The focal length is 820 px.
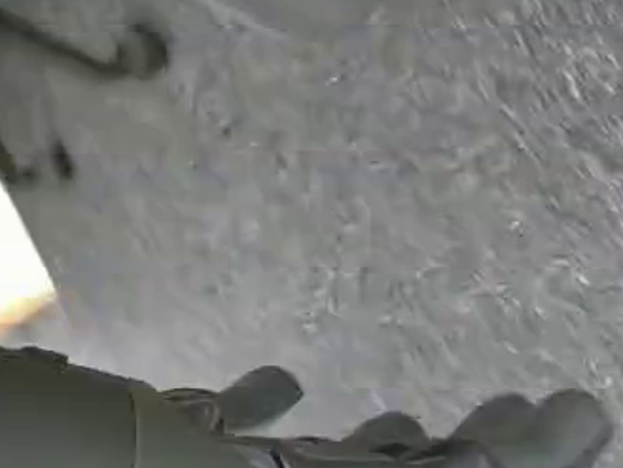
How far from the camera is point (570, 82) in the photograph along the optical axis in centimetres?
71.3

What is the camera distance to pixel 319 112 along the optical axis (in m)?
0.95

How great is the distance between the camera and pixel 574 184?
74.5 centimetres

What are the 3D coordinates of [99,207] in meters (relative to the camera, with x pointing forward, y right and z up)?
(1.378, -0.344, 0.044)

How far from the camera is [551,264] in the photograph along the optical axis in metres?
0.79

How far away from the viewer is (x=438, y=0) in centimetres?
78.1

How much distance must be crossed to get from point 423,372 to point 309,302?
185 millimetres

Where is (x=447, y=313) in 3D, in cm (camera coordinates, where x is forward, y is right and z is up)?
(90.9, 15.3, -8.9)

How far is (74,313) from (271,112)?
2.439 feet

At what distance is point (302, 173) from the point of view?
99.9 centimetres

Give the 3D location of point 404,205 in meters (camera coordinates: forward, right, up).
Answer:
(0.901, 0.104, 0.032)

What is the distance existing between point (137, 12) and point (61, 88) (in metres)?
0.28

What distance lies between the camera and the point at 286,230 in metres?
1.06

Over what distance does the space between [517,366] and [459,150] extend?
24.1 centimetres

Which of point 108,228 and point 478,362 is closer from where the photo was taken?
point 478,362

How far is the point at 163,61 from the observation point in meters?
1.11

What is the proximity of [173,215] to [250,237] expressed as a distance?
0.559 ft

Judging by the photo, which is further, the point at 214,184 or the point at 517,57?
the point at 214,184

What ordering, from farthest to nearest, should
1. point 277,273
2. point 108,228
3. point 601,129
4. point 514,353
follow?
point 108,228 > point 277,273 > point 514,353 > point 601,129

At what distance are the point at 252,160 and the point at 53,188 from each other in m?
0.55

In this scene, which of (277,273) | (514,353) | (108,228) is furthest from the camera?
(108,228)

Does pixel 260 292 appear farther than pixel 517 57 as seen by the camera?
Yes

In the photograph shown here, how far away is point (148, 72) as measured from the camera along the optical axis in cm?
112.1
